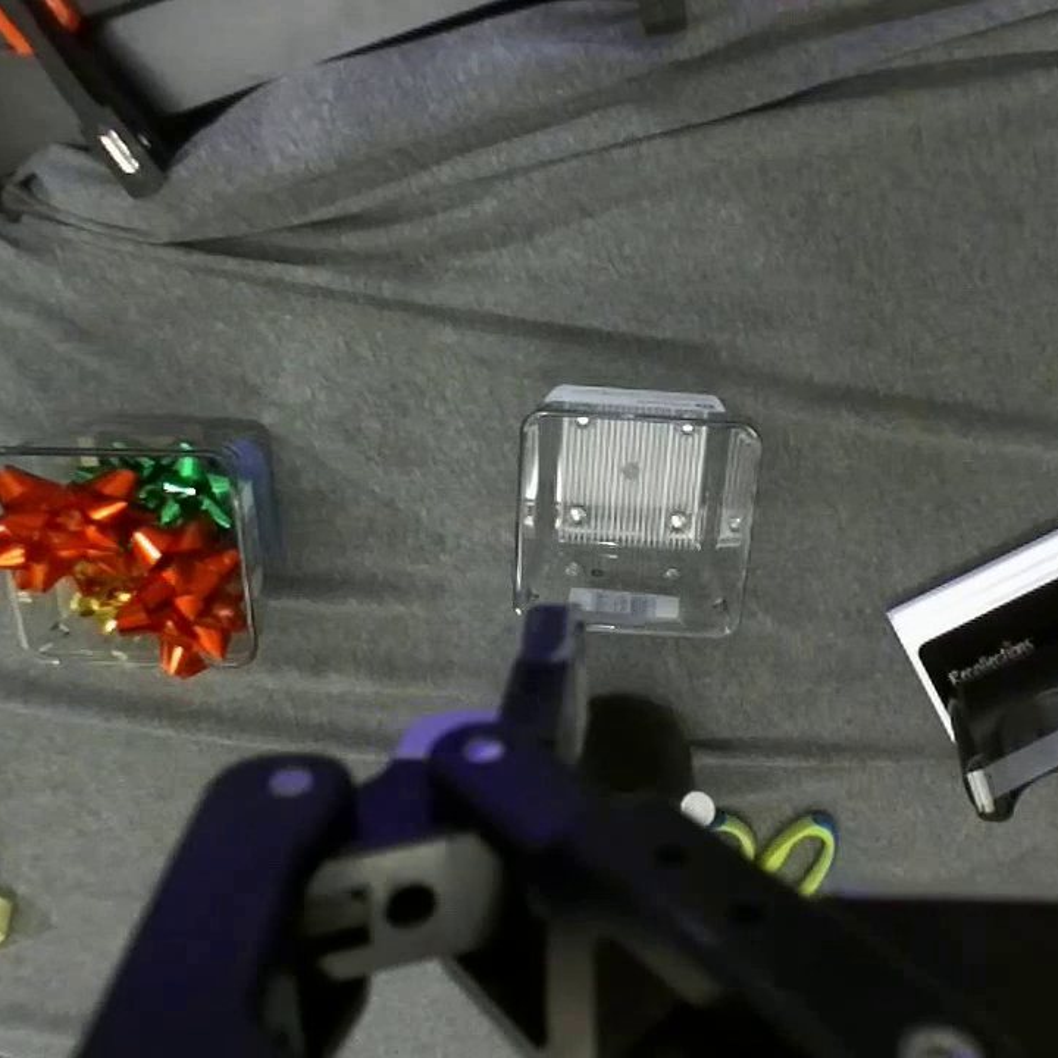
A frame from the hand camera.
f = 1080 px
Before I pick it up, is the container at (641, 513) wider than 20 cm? No
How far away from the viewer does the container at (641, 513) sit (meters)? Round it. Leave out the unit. 0.54
